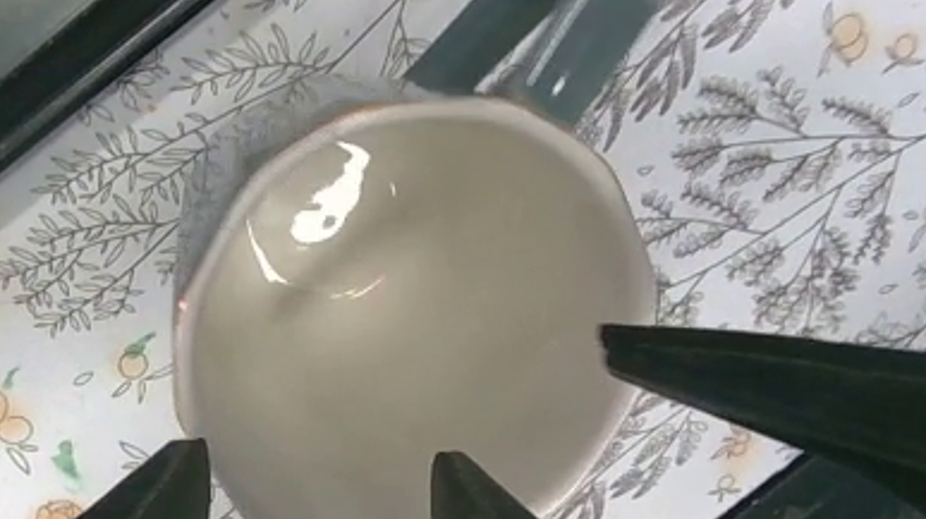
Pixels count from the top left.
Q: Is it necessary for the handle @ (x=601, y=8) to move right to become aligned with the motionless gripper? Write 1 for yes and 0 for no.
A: 0
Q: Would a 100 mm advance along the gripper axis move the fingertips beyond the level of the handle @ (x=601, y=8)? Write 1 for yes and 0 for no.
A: 1
